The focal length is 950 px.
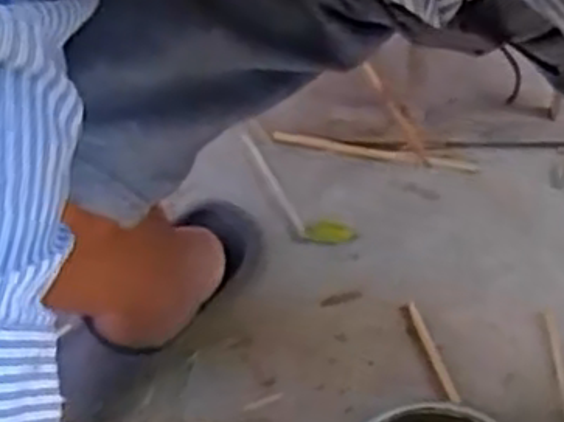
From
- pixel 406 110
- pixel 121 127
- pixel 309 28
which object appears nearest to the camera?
pixel 121 127

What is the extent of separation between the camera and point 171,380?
2.693 ft

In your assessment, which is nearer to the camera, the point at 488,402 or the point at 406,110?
the point at 488,402

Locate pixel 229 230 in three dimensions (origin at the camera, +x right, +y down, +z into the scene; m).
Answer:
(-0.044, 0.018, 0.847)

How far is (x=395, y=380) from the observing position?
2.663ft

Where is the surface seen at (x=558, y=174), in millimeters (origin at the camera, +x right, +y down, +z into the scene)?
(250, -34, 846)

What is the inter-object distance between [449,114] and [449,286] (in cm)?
15.8

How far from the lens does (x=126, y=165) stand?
0.448 metres

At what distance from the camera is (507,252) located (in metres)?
0.870

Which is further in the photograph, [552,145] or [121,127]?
[552,145]

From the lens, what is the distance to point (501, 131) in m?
0.868

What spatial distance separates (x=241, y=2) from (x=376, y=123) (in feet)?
1.335

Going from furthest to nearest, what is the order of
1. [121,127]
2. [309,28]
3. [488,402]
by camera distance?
[488,402]
[309,28]
[121,127]

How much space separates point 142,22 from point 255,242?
1.413 feet

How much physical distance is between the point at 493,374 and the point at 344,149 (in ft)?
0.806

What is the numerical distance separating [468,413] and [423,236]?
0.617 ft

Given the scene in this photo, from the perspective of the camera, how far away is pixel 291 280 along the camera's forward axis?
0.848 metres

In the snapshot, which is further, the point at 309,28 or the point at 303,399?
the point at 303,399

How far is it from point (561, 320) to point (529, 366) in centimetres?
5.8

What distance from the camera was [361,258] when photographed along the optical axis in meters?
0.858

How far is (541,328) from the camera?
0.813m

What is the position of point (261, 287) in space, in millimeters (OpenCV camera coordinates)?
(-16, 68, 842)

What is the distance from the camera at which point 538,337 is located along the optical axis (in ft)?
2.659
